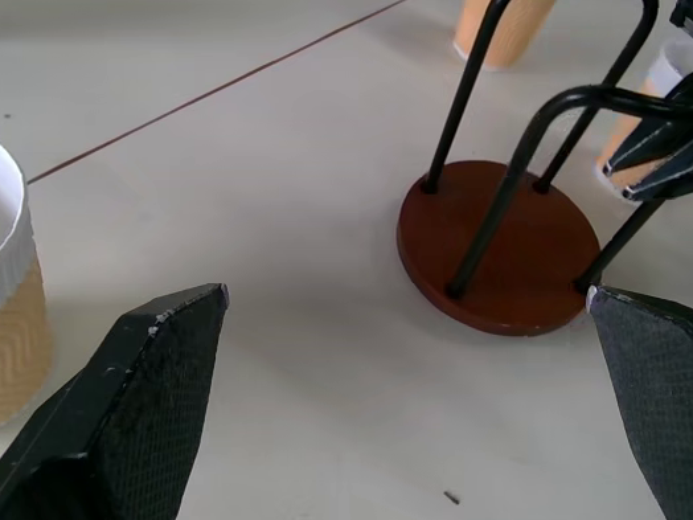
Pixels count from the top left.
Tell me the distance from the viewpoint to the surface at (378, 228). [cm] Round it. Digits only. 28
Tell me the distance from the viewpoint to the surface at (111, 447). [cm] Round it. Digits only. 6
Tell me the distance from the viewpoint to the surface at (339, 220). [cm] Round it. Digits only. 28
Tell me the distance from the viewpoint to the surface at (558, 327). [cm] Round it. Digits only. 26
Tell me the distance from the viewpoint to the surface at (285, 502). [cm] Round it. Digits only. 19
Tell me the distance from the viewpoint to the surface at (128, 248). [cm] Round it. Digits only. 24
